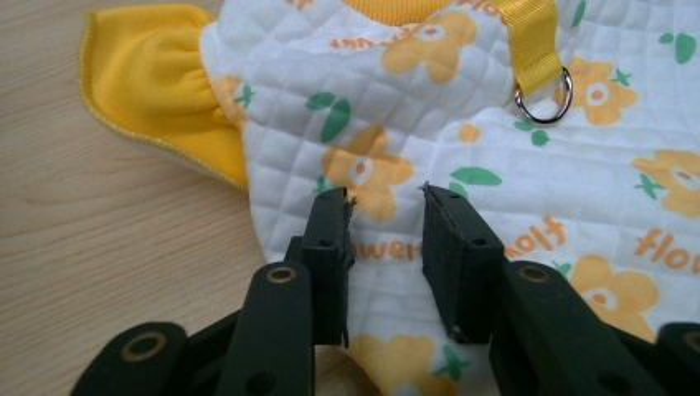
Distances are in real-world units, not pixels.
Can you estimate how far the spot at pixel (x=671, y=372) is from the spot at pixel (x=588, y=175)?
~2.0 inches

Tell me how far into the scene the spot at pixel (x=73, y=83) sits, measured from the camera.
5.9 inches or so.

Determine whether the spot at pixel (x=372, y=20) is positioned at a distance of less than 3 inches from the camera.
no

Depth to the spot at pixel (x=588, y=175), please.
Roughly 3.6 inches.

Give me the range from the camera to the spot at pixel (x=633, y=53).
Close to 4.9 inches.

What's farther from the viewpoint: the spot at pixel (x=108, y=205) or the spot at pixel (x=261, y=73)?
That would be the spot at pixel (x=108, y=205).

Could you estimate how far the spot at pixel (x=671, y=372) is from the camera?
2.2 inches from the camera.

